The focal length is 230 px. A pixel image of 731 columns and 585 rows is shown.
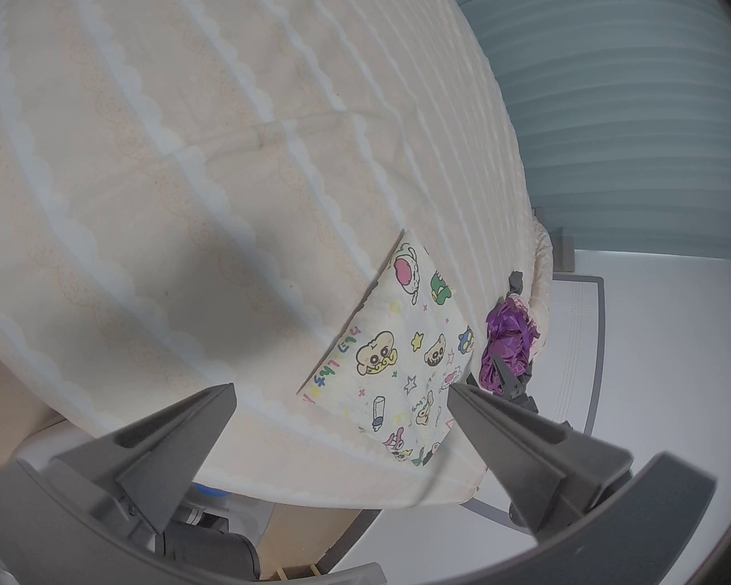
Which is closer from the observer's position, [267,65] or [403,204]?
[267,65]

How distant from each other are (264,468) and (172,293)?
16.0 cm

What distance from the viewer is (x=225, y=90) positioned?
109mm

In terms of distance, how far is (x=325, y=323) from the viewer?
192mm

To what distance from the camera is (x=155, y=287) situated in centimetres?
10.0

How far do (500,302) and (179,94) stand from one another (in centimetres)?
75.3

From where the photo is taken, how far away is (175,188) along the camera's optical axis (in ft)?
0.329

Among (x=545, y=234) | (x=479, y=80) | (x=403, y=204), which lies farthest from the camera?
(x=545, y=234)

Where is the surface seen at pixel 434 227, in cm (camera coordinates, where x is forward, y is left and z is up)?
(31.2, -9.6, 8.8)

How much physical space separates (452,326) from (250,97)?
330 millimetres

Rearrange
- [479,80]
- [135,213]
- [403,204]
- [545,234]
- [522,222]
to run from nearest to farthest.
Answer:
[135,213], [403,204], [479,80], [522,222], [545,234]

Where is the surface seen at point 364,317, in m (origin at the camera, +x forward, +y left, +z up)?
(0.208, 0.001, -0.023)

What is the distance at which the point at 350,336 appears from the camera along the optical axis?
20.0 centimetres

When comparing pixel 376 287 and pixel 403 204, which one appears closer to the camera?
pixel 376 287

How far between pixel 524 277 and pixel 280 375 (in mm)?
1030

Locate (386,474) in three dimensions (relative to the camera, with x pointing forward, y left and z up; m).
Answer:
(0.297, -0.037, -0.270)

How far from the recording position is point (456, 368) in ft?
1.120

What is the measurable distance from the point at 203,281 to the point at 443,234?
31.0 cm

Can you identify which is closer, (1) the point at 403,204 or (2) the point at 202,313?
(2) the point at 202,313

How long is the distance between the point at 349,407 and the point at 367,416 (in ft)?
0.087

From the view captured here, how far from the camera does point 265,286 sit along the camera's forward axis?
15.1 cm

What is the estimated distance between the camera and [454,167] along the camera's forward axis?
1.162 feet

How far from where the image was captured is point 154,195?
0.092 metres
